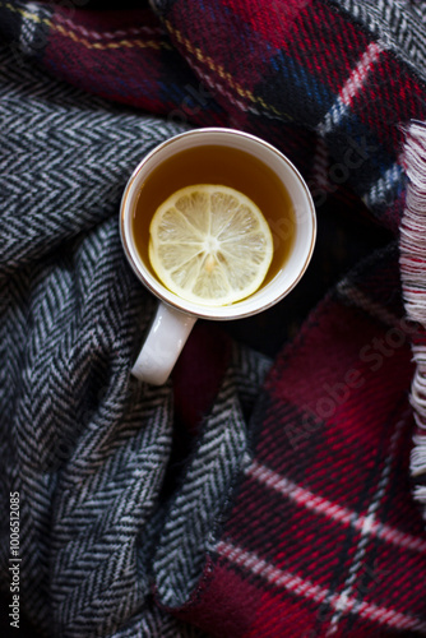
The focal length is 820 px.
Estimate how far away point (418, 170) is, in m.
0.352
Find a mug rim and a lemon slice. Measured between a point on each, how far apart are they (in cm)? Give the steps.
Mug rim: at (184, 303), depth ≈ 34.0 cm
Lemon slice: at (209, 244), depth ≈ 36.2 cm
Offset across the image ≈ 2.8 cm
Depth offset = 36.2 − 34.0 = 2.2 cm
Straight-line distance = √(offset across the image² + depth offset²) = √(2.8² + 2.2²) = 3.6 cm
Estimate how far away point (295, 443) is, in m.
0.387
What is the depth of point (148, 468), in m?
0.381
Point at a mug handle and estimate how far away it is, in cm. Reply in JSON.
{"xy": [162, 345], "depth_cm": 33.3}
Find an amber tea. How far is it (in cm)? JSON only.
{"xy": [222, 175], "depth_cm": 36.8}
